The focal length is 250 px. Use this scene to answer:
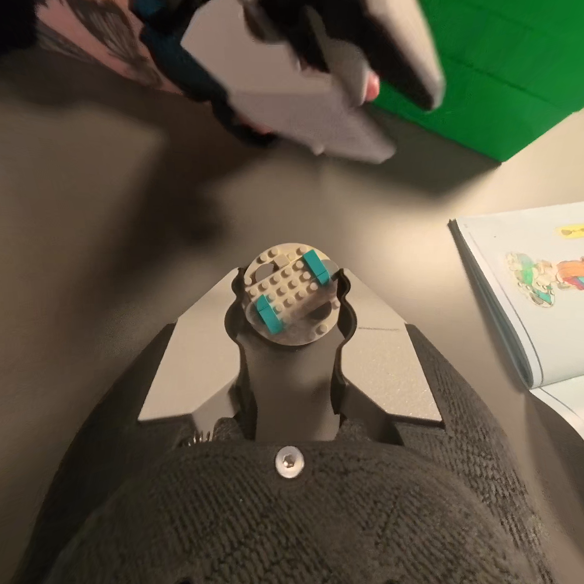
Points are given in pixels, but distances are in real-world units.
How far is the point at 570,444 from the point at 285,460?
20.5 cm

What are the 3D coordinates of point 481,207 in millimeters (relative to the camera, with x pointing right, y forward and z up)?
(155, 200, 69)

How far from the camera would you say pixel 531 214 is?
7.94 inches

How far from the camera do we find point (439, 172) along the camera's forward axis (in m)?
0.207

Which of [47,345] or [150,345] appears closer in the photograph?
[150,345]

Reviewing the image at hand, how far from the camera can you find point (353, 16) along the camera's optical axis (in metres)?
0.074

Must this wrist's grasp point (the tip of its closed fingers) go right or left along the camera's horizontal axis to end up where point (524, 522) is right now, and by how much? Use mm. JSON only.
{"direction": "right", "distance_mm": 43}

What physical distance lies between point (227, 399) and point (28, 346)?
14.0cm

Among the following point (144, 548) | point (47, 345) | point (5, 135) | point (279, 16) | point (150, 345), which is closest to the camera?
point (144, 548)

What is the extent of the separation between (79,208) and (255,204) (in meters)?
0.114

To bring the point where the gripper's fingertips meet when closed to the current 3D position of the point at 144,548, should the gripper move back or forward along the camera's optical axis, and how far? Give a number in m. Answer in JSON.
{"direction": "back", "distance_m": 0.113}

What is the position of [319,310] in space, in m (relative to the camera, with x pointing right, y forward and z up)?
(0.017, 0.149, -0.011)

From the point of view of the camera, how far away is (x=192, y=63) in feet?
0.324

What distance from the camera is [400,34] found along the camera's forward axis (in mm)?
67

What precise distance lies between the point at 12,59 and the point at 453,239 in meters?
0.368

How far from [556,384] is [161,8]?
29.1cm

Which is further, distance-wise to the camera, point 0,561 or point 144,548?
point 0,561

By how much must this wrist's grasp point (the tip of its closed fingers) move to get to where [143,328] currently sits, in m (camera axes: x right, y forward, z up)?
(-0.086, -0.011, -0.035)

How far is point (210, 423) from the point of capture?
6.6 centimetres

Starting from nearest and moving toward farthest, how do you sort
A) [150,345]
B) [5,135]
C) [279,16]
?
[150,345]
[279,16]
[5,135]

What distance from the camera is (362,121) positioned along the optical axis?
2.98 inches

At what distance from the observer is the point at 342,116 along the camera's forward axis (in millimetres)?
76

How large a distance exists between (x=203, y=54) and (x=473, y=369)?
21.7 centimetres

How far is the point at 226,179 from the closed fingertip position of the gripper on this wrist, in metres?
0.088

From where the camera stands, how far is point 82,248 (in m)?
0.153

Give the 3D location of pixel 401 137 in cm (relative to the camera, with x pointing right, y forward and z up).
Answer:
(9.5, 21.4, 13.5)
